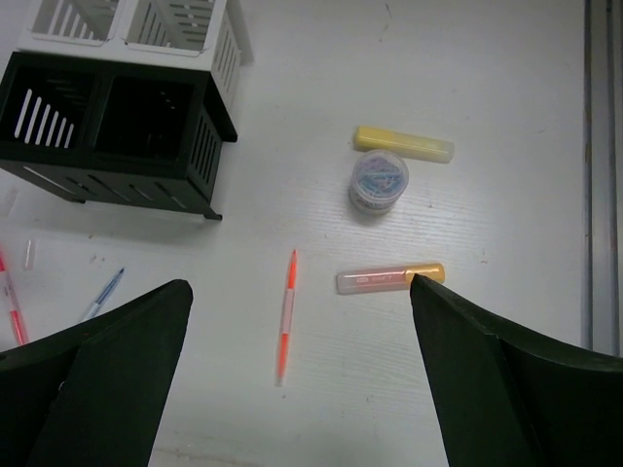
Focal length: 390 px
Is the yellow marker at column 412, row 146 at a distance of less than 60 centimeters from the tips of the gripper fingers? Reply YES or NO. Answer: YES.
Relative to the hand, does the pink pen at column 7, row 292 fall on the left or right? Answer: Left.
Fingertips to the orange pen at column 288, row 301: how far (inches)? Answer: That's about 11.0 inches.
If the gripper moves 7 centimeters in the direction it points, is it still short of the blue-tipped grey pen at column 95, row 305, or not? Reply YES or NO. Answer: YES.
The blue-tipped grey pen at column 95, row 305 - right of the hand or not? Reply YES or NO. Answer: NO.
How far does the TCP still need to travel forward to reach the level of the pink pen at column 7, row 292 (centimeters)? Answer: Approximately 14.9 centimeters.
